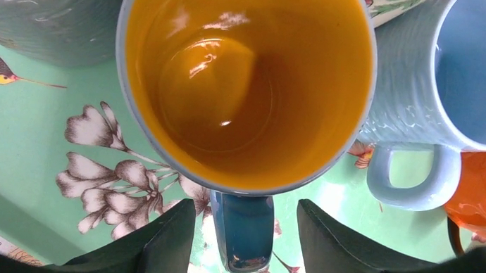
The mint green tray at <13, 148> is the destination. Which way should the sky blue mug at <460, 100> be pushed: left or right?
left

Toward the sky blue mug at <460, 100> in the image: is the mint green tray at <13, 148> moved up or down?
up

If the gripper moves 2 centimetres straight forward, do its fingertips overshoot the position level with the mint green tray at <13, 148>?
no

